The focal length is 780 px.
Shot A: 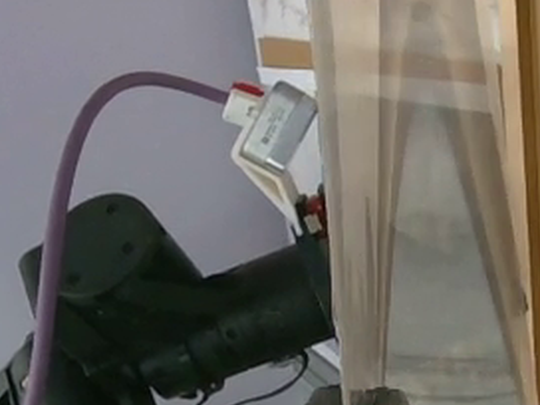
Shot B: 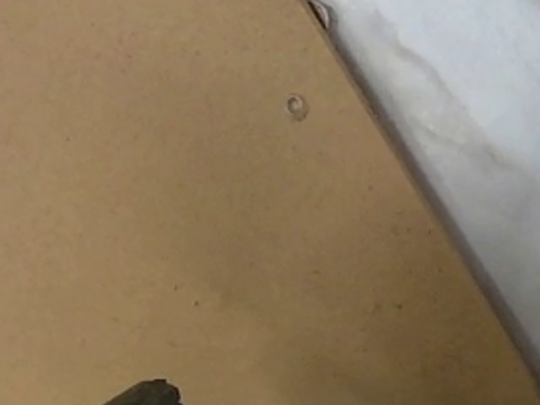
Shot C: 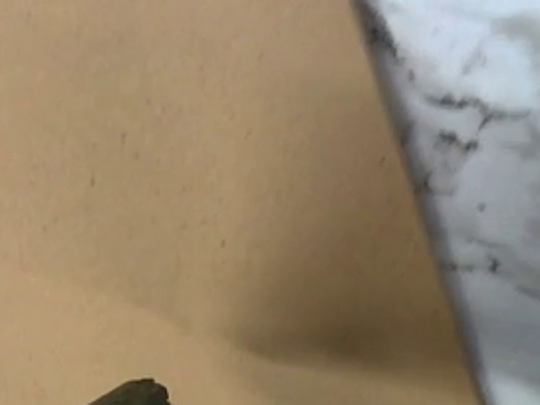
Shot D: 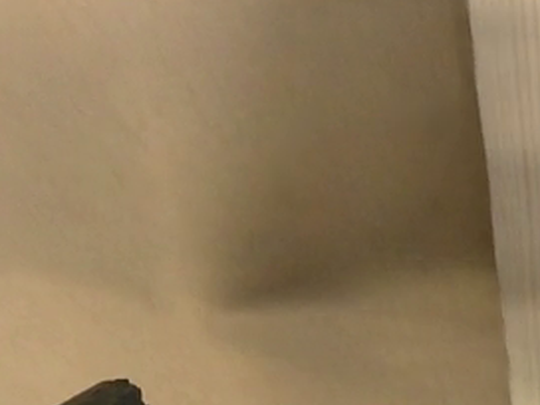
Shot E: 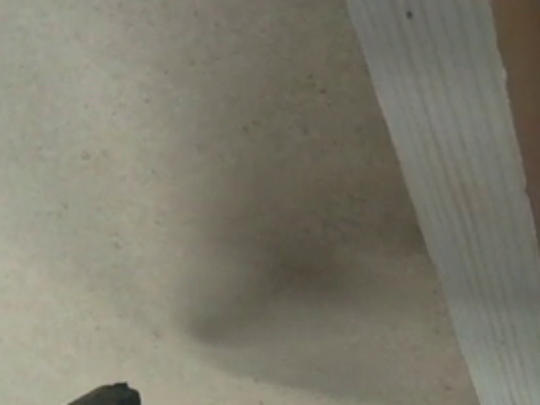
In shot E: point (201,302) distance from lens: 7 in
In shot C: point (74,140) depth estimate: 7 in
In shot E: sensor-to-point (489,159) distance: 4 in
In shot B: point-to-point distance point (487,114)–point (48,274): 5 in
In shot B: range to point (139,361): 8 in
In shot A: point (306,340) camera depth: 16 in
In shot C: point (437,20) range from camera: 5 in
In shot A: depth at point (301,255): 16 in
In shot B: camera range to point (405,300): 6 in
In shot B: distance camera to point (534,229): 6 in
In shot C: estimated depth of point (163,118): 6 in
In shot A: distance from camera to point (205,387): 17 in
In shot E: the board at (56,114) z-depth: 6 in
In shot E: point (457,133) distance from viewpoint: 4 in
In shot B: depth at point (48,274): 8 in
